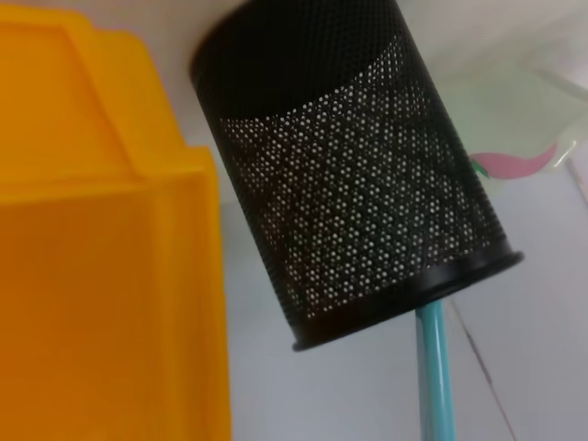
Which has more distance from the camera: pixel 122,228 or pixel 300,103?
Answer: pixel 300,103
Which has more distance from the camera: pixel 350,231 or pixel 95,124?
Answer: pixel 350,231
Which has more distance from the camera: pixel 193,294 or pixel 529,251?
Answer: pixel 529,251
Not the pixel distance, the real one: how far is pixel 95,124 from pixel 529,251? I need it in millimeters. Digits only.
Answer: 590
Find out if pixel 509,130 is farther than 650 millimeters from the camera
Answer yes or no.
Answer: No
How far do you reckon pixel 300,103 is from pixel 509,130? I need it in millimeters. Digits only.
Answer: 156
